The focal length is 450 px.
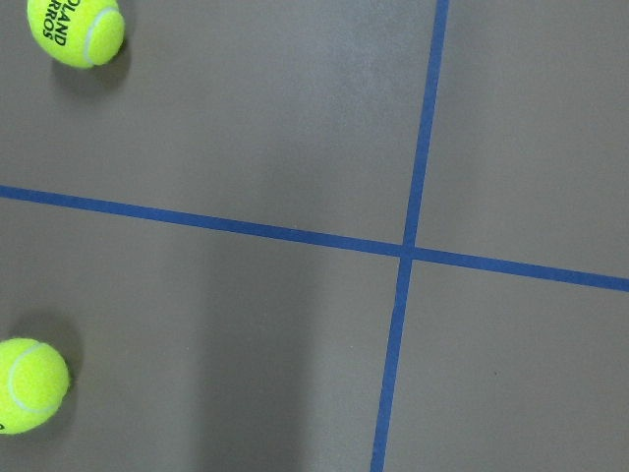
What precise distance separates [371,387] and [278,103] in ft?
0.814

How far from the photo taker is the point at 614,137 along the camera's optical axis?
36.9 cm

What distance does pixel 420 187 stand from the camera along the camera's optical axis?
1.230 feet

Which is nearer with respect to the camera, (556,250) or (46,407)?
(46,407)

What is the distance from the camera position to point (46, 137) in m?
0.391

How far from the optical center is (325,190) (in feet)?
1.240

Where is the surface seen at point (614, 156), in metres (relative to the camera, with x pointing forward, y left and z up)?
(0.368, -0.245, 0.063)

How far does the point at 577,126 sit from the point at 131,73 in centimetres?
37.7

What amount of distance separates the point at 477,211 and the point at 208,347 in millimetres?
248

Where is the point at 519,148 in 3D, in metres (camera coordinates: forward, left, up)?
(0.372, -0.168, 0.070)

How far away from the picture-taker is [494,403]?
364mm

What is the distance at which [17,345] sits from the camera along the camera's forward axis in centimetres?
33.8

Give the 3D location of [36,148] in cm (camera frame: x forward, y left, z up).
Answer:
(39.1, 24.0, 7.4)

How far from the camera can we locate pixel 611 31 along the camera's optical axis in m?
0.372

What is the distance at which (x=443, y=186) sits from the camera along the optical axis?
0.373 metres

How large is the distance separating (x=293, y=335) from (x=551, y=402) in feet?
0.701

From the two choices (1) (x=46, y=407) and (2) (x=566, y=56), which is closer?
(1) (x=46, y=407)

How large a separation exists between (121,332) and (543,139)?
1.264 ft

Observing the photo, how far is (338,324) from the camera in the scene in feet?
1.221

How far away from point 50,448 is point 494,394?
36.9cm
